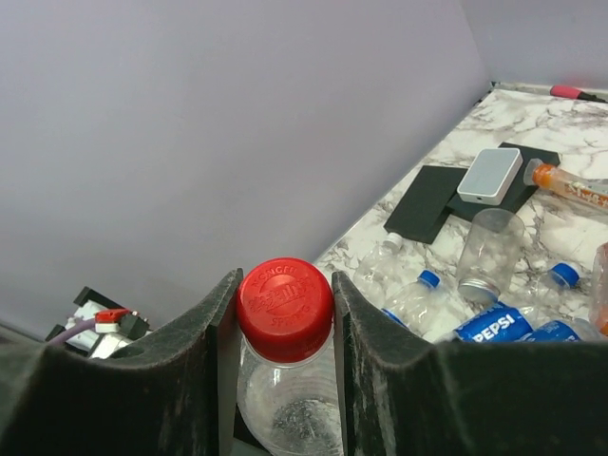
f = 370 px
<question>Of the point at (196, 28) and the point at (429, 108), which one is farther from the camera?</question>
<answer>The point at (429, 108)</answer>
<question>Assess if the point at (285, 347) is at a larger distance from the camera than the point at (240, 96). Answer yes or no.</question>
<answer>No</answer>
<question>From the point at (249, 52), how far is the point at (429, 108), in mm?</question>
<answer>418mm</answer>
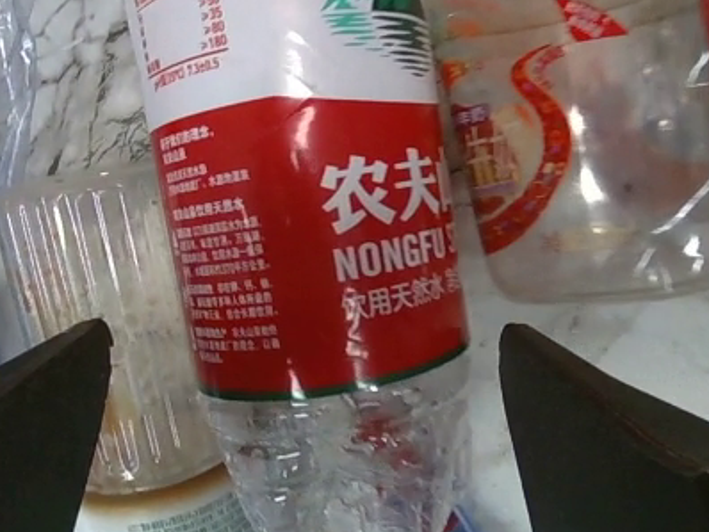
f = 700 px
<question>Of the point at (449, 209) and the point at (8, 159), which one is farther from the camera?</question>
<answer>The point at (8, 159)</answer>
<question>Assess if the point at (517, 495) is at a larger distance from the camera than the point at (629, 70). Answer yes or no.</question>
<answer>Yes</answer>
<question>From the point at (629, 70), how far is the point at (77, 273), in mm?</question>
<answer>125mm</answer>
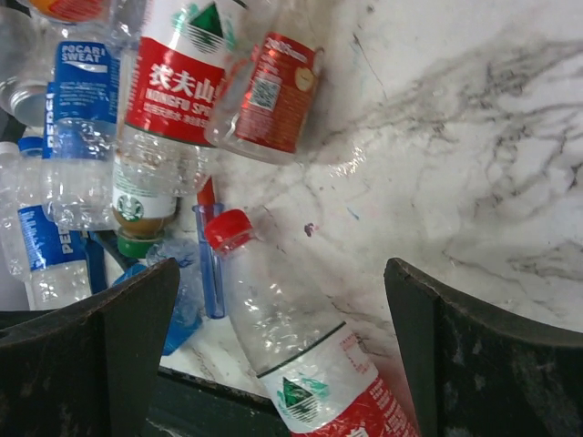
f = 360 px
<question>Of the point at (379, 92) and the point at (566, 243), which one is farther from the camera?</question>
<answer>The point at (379, 92)</answer>
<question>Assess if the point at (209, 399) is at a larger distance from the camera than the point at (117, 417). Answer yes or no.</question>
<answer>Yes</answer>
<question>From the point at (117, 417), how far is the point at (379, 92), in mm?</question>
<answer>192mm</answer>
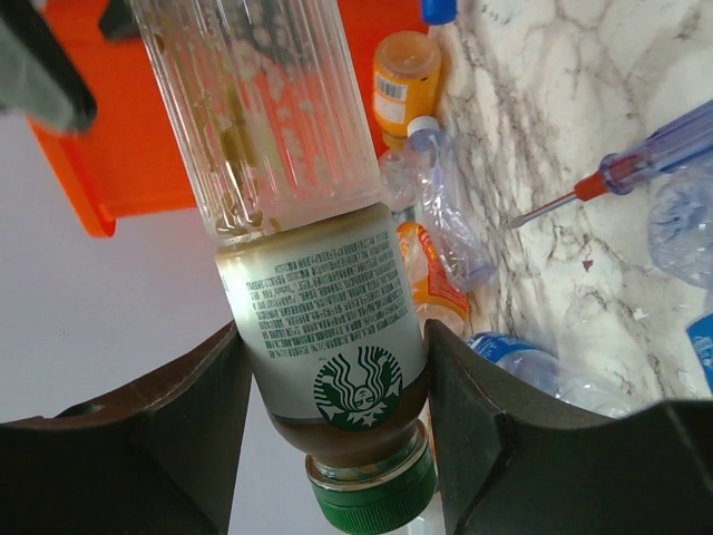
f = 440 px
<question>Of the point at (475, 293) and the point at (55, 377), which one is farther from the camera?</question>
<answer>The point at (55, 377)</answer>
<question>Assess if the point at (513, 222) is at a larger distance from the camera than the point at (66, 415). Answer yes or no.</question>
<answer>Yes</answer>
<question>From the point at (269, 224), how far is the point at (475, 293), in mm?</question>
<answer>350mm</answer>
